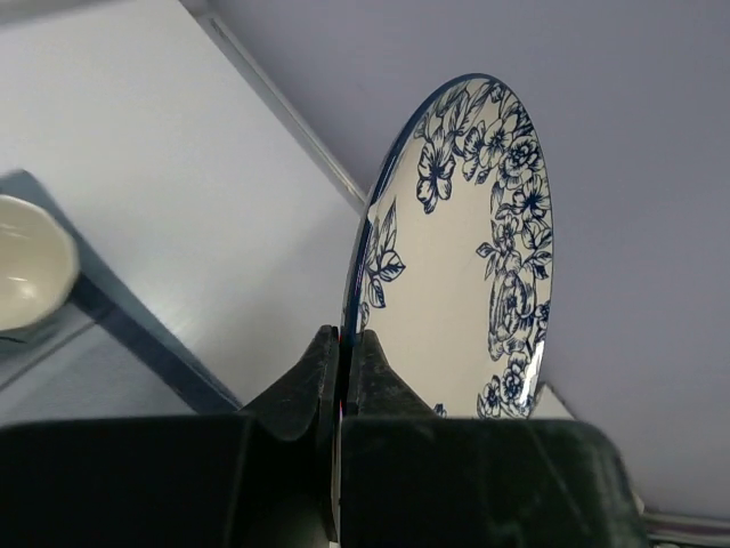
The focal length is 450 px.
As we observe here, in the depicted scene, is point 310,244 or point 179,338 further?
point 310,244

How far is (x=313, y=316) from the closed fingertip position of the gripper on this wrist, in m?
0.327

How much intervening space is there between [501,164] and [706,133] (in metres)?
0.242

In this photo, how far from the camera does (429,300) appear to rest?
20.6cm

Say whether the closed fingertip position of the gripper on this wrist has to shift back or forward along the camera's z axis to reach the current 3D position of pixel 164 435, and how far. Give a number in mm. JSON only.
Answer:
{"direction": "back", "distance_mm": 117}

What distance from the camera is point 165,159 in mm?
428

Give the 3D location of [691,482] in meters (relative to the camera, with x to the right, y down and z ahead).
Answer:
(0.451, 0.281, 0.615)

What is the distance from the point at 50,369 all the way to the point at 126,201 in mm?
154

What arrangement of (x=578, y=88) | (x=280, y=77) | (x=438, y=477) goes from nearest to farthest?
(x=438, y=477)
(x=578, y=88)
(x=280, y=77)

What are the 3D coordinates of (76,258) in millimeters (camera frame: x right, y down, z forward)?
(-238, -18, 361)

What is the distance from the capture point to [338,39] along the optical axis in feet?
1.594

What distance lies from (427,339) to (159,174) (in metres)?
0.336

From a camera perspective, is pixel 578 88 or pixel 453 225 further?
pixel 578 88

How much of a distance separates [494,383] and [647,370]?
1.237 ft

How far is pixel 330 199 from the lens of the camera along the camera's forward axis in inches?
20.94

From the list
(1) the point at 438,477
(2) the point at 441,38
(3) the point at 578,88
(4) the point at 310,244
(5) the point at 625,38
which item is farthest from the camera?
(4) the point at 310,244

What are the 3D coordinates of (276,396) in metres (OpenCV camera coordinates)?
(-0.017, 0.022, 0.084)

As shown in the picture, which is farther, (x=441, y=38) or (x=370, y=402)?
(x=441, y=38)

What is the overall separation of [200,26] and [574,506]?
0.591 metres

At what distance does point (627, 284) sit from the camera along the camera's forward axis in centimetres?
48.1

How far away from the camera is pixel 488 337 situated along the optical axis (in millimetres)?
264

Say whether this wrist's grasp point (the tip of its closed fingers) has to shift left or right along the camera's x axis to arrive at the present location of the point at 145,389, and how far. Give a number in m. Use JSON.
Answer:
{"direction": "left", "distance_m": 0.175}

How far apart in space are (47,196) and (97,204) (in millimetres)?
36

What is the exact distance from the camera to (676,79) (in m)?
0.349

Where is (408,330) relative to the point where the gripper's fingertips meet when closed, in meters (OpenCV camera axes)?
(0.023, 0.005, 0.042)

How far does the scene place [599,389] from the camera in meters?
0.598

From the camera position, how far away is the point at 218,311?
41.6 cm
